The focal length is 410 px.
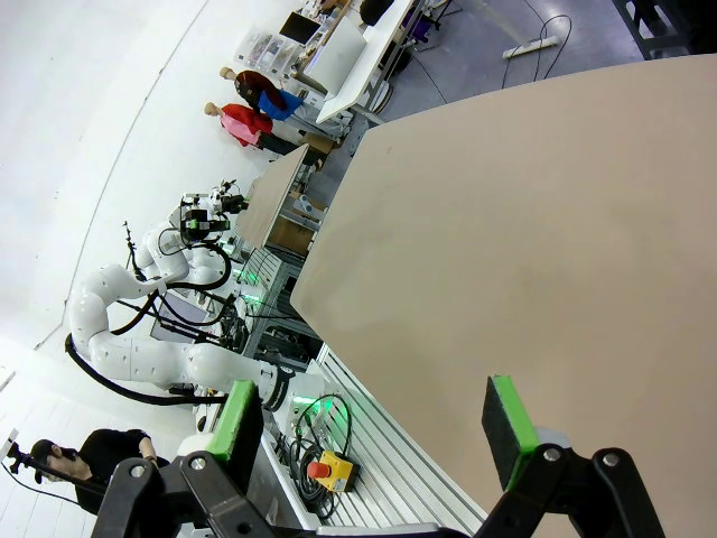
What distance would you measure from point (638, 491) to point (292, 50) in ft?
18.202

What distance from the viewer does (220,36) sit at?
4417mm

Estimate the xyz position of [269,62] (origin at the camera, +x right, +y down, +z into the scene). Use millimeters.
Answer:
(-1142, -2718, 4607)

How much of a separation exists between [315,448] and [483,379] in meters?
0.647

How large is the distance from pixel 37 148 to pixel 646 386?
5.694 meters

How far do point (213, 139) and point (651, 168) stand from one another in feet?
16.999

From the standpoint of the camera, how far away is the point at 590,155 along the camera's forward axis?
44.9 centimetres

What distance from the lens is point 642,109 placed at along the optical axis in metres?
0.388

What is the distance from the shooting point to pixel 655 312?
31.4 cm

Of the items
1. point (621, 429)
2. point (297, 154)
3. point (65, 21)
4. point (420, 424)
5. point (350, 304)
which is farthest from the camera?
point (65, 21)

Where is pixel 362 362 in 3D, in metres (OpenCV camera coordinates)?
(0.006, 0.159, 0.738)

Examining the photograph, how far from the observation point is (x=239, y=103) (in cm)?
476.4

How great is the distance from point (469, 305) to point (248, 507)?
502 millimetres

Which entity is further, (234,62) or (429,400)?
(234,62)

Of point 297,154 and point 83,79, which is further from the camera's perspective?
point 83,79

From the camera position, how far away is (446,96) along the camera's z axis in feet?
9.222

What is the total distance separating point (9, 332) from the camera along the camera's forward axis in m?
3.435

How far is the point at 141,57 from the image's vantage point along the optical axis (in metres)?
4.053

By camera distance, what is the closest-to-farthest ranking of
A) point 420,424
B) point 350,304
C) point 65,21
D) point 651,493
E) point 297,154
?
1. point 651,493
2. point 420,424
3. point 350,304
4. point 297,154
5. point 65,21

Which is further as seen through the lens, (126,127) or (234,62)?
(234,62)

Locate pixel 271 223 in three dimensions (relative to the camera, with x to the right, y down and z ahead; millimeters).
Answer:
(-440, -263, 2003)

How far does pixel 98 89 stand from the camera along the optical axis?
12.822ft

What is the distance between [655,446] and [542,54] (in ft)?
7.682
